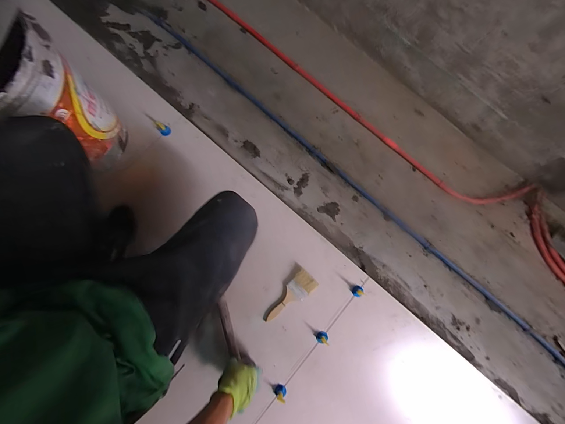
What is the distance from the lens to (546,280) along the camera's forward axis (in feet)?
2.693

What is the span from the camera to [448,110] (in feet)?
2.859

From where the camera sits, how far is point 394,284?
0.811 metres

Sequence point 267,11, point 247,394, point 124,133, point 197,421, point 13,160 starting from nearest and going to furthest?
1. point 13,160
2. point 197,421
3. point 247,394
4. point 124,133
5. point 267,11

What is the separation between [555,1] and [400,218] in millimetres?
577

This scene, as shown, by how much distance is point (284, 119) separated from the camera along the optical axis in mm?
879

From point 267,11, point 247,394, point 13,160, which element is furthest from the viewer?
point 267,11

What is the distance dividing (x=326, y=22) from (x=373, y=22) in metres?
0.178

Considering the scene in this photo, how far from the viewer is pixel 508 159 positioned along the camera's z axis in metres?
0.855

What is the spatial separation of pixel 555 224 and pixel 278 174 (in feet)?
3.084

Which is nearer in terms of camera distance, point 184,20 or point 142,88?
point 142,88

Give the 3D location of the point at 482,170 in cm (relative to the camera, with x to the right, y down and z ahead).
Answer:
(69.0, -14.3, 88.4)

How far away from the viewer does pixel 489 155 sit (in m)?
0.890

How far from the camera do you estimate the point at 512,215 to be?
856 mm

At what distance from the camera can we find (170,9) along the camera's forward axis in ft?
2.983

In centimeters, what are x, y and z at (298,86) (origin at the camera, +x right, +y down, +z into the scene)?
(5.4, -43.4, 89.0)

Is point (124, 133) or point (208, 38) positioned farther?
point (208, 38)

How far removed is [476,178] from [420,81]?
0.378 metres

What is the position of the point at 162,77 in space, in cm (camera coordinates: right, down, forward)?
(-41.5, -46.3, 88.4)

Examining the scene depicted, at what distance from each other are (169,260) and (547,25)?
918 mm

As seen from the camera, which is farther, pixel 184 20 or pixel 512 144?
pixel 184 20

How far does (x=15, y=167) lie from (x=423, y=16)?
3.158 ft

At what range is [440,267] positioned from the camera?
82.7cm
